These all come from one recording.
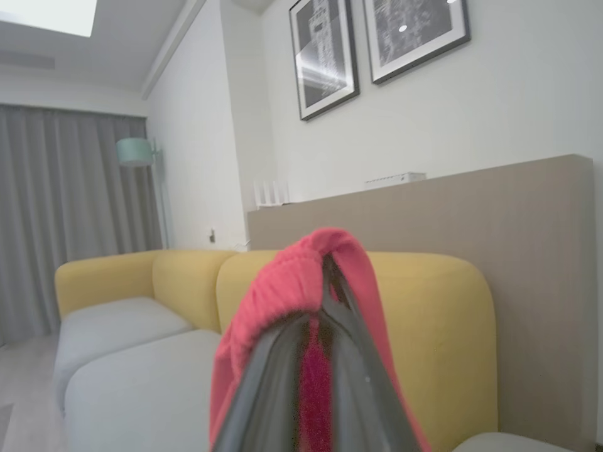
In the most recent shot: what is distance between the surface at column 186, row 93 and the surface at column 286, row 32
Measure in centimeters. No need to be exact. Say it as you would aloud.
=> Ninety-three centimetres.
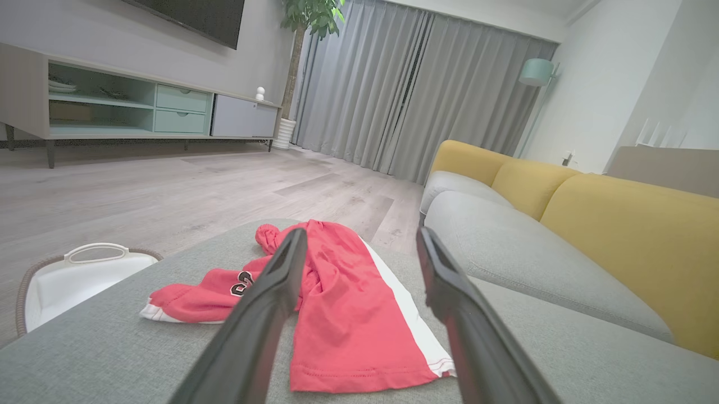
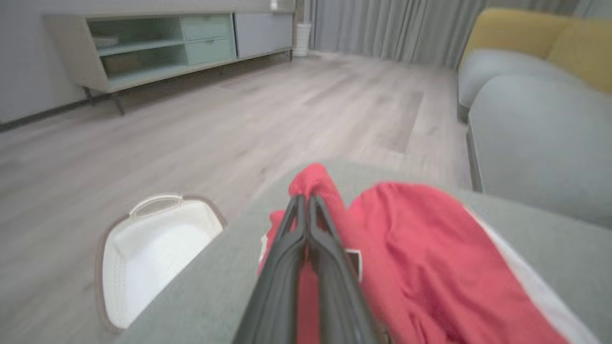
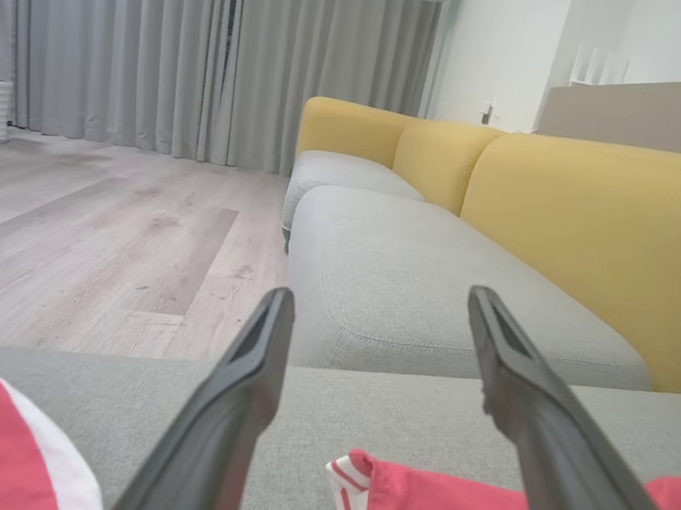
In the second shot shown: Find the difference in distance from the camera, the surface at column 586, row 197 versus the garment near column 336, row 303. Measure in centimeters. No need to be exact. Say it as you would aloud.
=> Ninety-five centimetres.
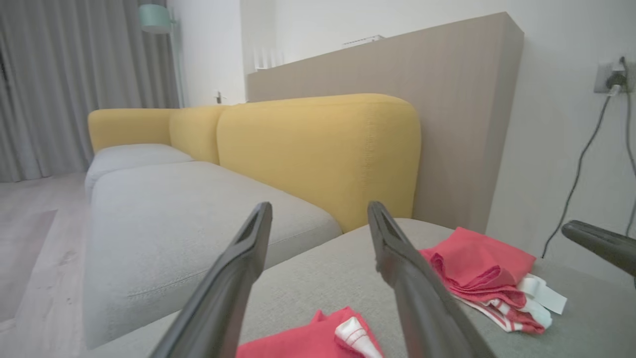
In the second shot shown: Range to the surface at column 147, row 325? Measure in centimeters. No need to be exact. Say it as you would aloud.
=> Twenty-three centimetres.
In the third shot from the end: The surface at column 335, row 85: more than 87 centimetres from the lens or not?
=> Yes.
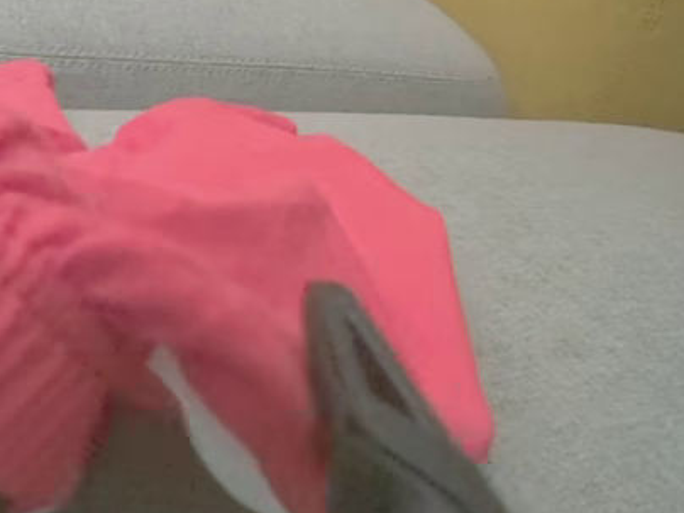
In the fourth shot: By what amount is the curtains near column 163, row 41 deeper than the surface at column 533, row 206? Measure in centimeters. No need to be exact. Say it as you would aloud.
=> Two hundred seven centimetres.
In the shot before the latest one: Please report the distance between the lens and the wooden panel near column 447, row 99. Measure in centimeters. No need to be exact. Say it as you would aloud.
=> Seventy-five centimetres.
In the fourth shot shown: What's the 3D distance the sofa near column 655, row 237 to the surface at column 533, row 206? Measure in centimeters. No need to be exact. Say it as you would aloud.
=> Forty-four centimetres.
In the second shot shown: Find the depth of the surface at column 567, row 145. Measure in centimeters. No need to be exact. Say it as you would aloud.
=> Two hundred seventeen centimetres.
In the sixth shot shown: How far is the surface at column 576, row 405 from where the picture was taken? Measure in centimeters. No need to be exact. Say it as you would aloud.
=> Twenty-seven centimetres.
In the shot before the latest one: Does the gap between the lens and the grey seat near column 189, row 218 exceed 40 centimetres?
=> Yes.
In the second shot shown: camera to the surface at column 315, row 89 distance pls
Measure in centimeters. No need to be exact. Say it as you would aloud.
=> Three hundred seventy-six centimetres.
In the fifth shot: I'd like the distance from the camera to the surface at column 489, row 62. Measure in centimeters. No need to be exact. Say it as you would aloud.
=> Sixty-five centimetres.
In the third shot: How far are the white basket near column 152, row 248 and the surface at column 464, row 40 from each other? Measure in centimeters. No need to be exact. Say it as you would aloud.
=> Three hundred sixty centimetres.
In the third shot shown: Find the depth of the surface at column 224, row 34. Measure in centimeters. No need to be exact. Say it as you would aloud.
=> One hundred seventy-three centimetres.
